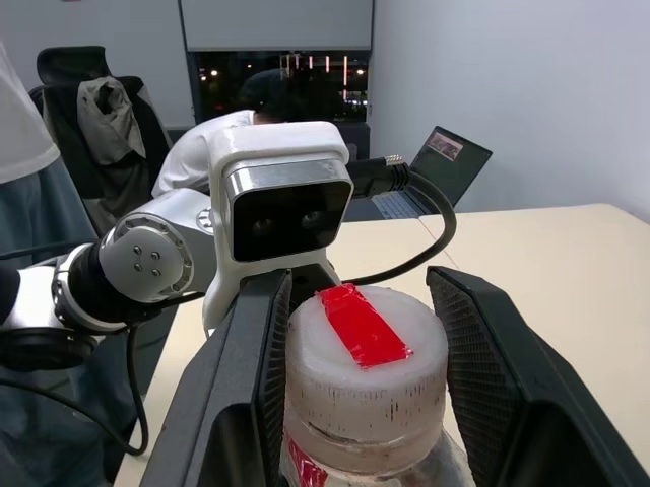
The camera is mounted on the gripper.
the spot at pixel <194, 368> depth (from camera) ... 7 cm
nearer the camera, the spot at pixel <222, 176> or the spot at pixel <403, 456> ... The spot at pixel <403, 456>
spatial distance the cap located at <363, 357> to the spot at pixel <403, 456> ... 2 cm
